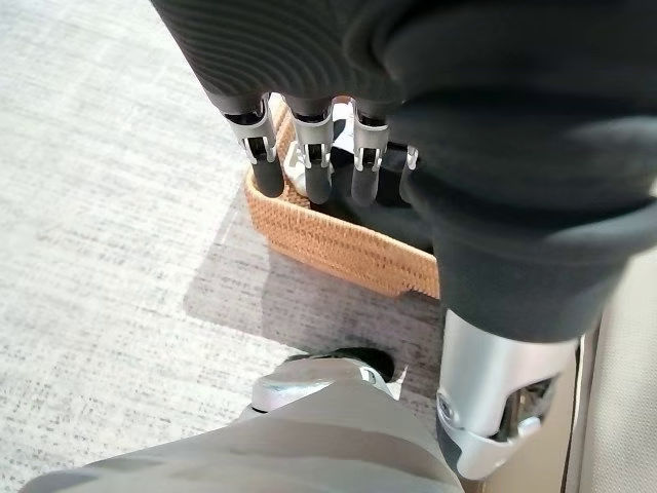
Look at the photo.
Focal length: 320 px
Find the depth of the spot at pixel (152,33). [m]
0.687 meters.

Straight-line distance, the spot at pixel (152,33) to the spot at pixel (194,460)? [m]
0.880 meters.

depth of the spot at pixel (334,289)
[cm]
59.3 centimeters.

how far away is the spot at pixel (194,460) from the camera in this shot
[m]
0.113 meters.

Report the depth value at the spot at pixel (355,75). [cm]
7.1 centimeters.

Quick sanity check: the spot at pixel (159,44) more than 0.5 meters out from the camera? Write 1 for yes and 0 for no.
1

